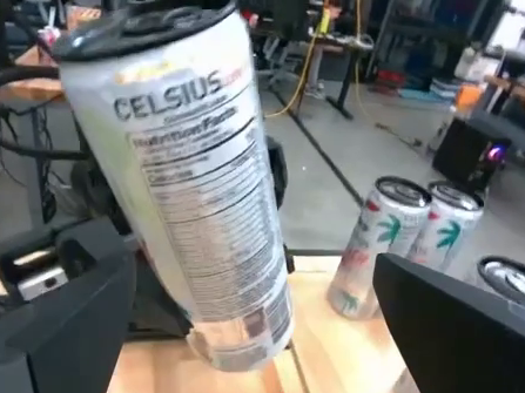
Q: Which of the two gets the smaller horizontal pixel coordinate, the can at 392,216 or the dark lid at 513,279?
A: the can
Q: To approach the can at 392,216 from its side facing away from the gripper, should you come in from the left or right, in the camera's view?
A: right
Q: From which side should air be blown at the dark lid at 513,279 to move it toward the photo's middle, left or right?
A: right
